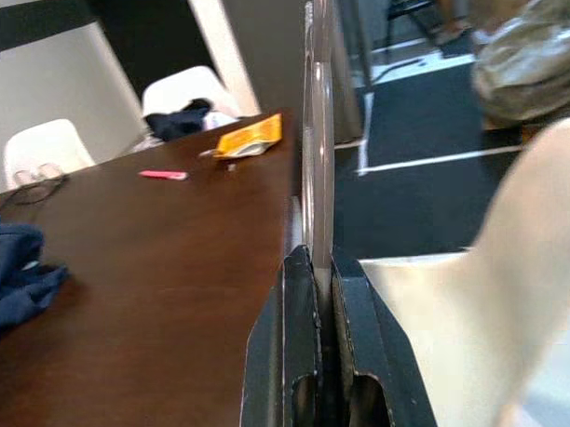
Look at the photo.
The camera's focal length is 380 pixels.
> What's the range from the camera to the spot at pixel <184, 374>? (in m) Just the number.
0.309
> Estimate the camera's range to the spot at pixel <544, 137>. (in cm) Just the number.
41.9
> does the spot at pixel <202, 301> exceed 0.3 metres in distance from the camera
Yes.
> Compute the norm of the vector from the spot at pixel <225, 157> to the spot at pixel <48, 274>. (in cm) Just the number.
31.7
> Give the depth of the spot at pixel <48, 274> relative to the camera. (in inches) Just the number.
19.3
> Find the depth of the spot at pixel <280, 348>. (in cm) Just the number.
6.9
